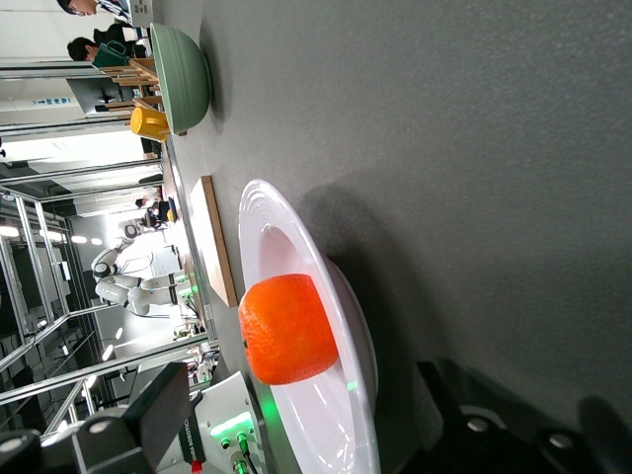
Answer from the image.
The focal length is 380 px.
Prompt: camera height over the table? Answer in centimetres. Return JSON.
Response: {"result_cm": 9.4}

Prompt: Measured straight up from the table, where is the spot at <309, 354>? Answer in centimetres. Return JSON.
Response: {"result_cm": 3.1}

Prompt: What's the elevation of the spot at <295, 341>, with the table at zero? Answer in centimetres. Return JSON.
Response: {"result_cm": 3.8}

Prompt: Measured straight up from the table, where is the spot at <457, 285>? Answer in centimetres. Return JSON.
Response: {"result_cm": 0.0}

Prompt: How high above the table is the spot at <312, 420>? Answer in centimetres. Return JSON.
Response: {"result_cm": 2.4}

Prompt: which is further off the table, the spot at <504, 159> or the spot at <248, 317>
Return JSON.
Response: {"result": "spot at <248, 317>"}

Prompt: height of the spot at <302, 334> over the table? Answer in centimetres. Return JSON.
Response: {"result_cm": 3.3}

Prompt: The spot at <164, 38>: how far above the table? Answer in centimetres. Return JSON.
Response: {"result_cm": 4.8}

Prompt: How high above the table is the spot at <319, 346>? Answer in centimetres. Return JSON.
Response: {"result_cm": 2.5}

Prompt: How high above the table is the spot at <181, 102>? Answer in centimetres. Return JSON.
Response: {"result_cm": 4.3}

